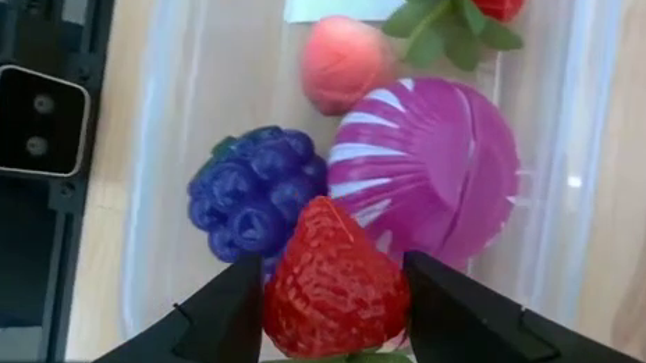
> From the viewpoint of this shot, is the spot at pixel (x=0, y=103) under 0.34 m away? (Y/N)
Y
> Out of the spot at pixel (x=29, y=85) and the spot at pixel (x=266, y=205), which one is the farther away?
spot at pixel (x=29, y=85)
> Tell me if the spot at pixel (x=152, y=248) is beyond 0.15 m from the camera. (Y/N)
Y
